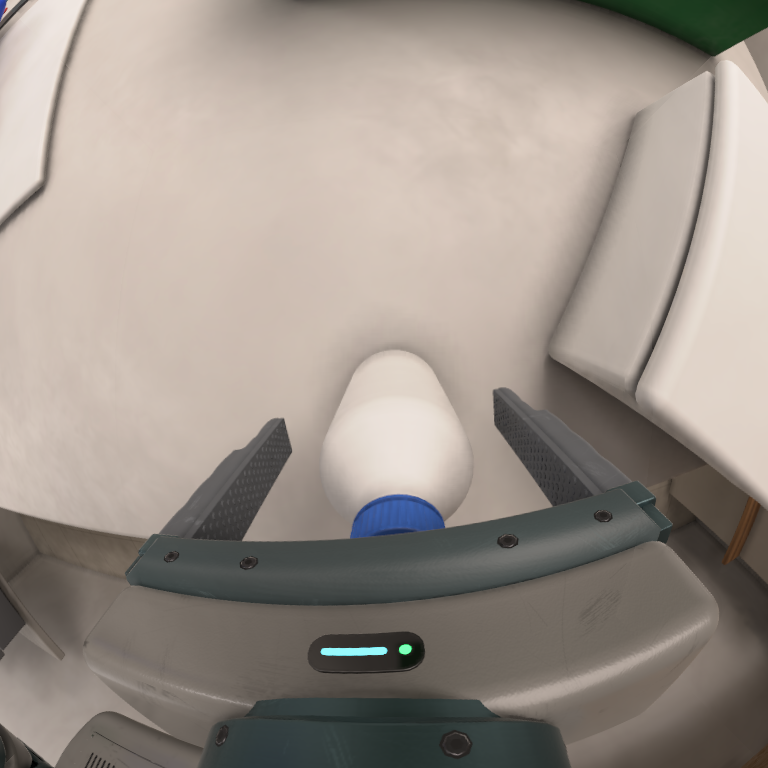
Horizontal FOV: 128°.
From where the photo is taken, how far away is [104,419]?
30.8 cm

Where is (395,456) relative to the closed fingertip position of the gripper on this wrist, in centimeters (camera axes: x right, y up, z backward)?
(0.1, -0.5, 7.5)

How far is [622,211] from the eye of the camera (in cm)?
21.3

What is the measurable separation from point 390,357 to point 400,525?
161 millimetres

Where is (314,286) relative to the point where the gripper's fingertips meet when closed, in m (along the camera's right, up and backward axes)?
(-0.061, 0.104, -0.064)

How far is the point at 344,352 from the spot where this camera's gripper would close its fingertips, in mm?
99

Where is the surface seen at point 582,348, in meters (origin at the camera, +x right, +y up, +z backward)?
(0.146, 0.026, -0.222)

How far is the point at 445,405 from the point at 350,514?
69 millimetres

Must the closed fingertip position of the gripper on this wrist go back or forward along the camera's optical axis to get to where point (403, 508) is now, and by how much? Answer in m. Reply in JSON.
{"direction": "back", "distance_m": 0.101}

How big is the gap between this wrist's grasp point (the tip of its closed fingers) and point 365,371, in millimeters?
40

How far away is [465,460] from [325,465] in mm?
63

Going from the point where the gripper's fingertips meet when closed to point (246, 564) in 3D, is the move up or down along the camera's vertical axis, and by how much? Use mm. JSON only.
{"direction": "down", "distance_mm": 18}

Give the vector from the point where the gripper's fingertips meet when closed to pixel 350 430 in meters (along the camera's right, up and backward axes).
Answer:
(-0.018, 0.003, 0.062)

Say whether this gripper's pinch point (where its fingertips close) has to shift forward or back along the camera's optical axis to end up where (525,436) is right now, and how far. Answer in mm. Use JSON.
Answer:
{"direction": "back", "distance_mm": 58}

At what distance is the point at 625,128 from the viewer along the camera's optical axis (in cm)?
21.7

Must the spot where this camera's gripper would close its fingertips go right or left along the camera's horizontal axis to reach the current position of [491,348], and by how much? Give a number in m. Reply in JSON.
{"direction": "right", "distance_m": 0.088}

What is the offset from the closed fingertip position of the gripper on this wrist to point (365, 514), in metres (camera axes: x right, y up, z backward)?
(-0.010, -0.020, 0.098)

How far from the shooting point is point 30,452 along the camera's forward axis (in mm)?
331

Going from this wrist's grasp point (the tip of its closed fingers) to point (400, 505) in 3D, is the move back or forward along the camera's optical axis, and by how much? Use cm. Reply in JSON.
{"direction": "back", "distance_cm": 10.1}

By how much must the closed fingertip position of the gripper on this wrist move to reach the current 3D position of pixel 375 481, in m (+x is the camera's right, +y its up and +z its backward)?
(-0.007, -0.014, 0.079)
